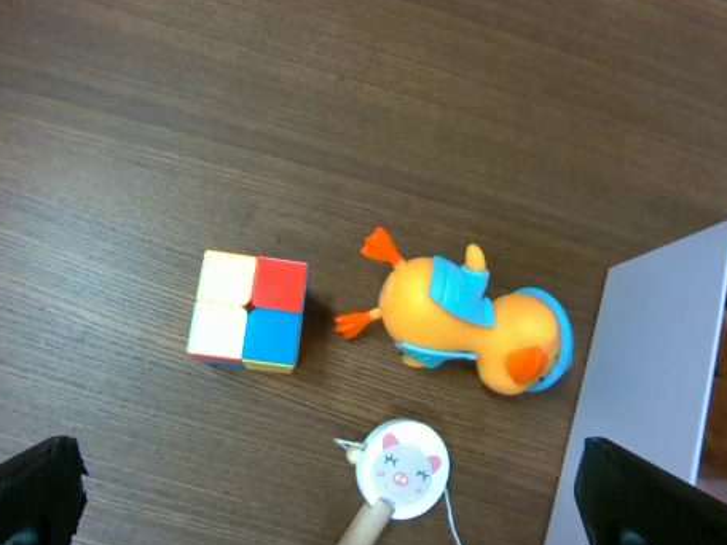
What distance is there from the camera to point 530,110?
1.161 ft

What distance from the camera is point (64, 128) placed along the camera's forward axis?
294 mm

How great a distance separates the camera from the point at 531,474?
289 mm

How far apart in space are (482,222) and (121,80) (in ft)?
0.780

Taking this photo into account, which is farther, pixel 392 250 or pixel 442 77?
pixel 442 77

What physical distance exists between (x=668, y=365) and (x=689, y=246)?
0.212ft

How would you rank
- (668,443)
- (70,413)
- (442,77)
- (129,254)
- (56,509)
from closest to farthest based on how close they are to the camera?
(56,509) → (668,443) → (70,413) → (129,254) → (442,77)

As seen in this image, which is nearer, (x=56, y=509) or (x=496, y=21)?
(x=56, y=509)

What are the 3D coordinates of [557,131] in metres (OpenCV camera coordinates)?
(0.128, -0.094, 0.353)

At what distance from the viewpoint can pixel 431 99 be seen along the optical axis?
34.2 cm

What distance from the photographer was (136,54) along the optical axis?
1.032ft

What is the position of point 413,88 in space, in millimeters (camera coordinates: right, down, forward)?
(32, -120, 343)

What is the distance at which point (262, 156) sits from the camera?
0.311 m

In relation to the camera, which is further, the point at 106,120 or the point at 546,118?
the point at 546,118

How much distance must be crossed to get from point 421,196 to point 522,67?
0.125 meters

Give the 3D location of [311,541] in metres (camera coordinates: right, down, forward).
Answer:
(-0.027, 0.137, 0.260)

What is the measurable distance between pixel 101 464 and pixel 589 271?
0.299 metres

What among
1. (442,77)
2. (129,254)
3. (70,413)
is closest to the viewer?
(70,413)

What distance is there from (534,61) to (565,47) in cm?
2.8

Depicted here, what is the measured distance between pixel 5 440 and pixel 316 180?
217mm

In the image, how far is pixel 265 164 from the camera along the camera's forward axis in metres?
0.310

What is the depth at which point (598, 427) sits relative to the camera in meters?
0.274

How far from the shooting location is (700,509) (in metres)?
0.068
